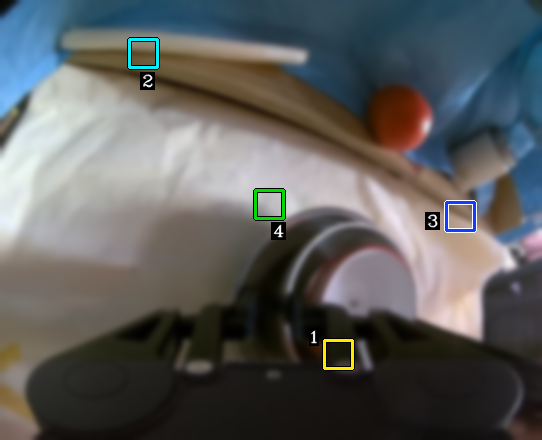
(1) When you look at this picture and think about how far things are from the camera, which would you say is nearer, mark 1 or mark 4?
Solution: mark 1
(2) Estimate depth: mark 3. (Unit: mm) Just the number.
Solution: 304
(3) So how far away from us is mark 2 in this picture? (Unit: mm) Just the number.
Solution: 147
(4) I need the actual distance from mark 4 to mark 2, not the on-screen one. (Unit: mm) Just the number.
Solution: 177
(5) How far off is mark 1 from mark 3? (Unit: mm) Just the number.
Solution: 359
